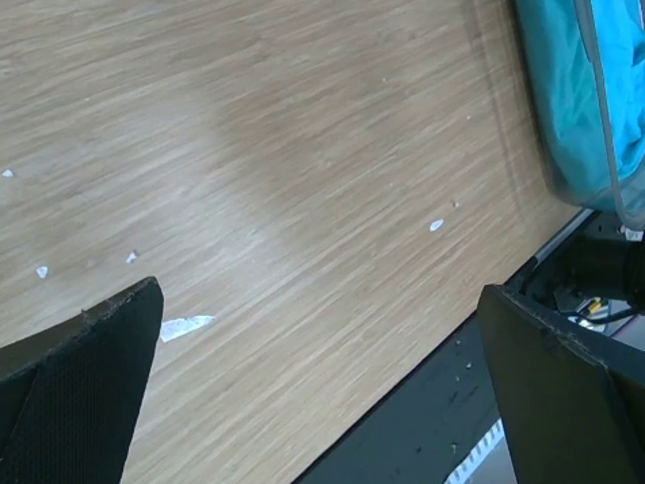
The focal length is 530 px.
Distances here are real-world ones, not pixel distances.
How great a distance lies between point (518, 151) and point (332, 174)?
0.227 metres

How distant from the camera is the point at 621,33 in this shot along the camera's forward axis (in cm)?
49.0

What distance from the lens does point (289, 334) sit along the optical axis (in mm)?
375

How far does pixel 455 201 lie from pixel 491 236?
0.193 feet

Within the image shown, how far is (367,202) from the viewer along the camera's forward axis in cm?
41.0

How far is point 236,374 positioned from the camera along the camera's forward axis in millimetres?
353

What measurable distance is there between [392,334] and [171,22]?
0.911 feet

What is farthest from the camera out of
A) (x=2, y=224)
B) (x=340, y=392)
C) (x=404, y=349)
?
(x=404, y=349)

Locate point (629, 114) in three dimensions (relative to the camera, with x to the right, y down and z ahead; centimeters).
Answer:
(33.6, -13.9, 56.5)

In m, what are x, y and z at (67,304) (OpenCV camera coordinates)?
(-0.139, 0.034, 0.293)

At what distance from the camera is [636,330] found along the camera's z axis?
666mm

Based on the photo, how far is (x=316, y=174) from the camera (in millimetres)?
381

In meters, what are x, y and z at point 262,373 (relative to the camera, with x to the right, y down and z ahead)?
(-0.041, 0.089, 0.364)

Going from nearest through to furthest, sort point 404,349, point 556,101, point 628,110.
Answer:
1. point 404,349
2. point 556,101
3. point 628,110

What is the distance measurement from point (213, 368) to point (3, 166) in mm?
167

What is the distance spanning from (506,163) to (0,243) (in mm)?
419

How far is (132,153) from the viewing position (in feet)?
1.010

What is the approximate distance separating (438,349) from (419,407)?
52mm

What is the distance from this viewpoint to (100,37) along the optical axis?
0.295m

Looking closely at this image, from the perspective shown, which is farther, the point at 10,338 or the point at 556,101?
the point at 556,101

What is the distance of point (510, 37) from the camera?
1.638ft

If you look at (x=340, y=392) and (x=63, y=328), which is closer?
(x=63, y=328)

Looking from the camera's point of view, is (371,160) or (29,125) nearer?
(29,125)
